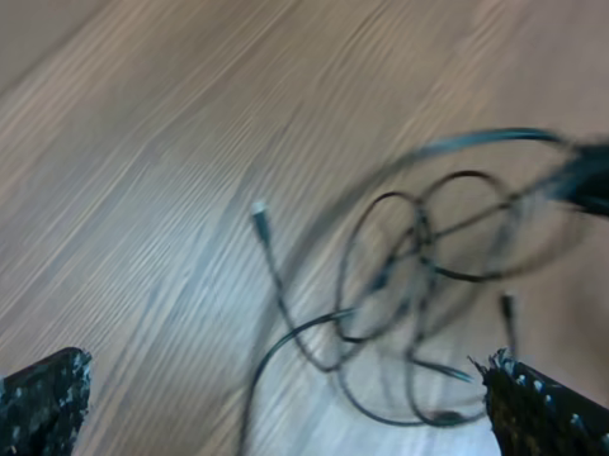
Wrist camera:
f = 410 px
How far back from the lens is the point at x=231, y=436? ~0.374 meters
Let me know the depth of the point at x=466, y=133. ~0.517 meters
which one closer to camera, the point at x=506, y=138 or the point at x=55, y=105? the point at x=55, y=105
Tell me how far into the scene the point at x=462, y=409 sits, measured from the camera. ~0.419 meters
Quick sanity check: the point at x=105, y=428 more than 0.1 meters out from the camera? yes
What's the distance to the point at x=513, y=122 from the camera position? ~0.536 meters
